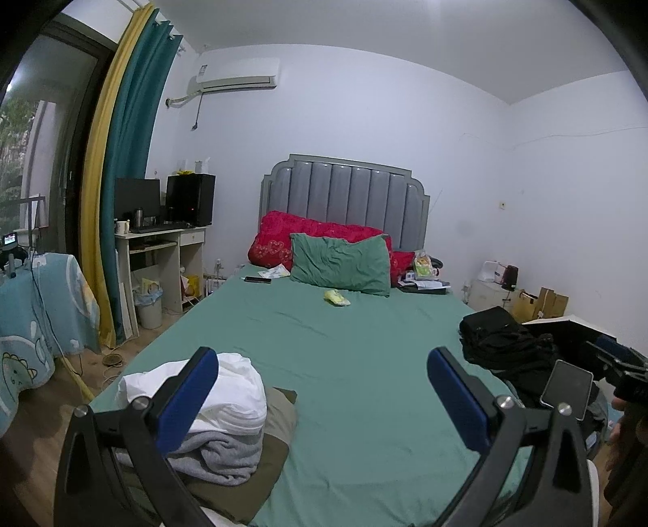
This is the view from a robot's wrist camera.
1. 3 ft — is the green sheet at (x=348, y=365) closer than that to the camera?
yes
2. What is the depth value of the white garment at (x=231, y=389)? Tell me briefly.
Estimated at 1.1 ft.
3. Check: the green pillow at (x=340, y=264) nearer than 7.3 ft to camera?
yes
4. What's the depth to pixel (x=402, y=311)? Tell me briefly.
I'd estimate 3.9 ft.
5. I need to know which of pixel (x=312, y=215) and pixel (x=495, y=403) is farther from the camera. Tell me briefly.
My answer is pixel (x=312, y=215).
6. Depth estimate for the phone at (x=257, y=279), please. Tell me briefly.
The phone at (x=257, y=279) sits about 4.7 ft away.
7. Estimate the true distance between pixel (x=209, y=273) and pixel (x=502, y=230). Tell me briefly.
Around 9.8 ft, point to point.
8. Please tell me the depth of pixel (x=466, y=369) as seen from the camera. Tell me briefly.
I'd say 2.3 ft.
